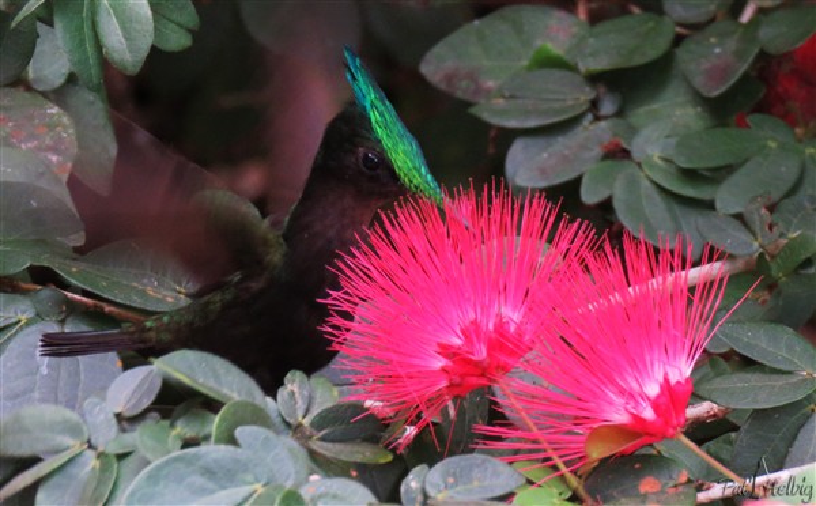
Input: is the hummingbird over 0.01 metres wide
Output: yes
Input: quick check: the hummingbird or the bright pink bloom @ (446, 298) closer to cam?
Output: bright pink bloom
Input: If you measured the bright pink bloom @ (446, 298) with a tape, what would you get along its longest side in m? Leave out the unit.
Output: 0.041
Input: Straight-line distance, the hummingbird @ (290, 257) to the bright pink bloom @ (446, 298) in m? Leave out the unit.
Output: 0.057
